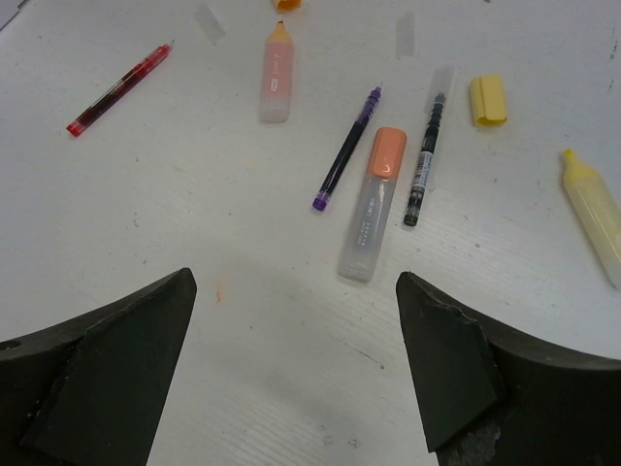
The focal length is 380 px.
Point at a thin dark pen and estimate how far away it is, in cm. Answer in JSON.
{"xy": [424, 160], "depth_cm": 27.8}
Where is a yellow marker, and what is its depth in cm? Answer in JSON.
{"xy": [594, 215], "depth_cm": 25.3}
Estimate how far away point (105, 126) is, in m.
0.325
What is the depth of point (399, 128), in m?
0.299
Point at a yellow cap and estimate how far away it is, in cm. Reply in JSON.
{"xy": [487, 100], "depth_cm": 28.3}
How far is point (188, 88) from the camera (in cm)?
33.0
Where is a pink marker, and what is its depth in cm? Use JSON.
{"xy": [274, 73], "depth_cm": 31.1}
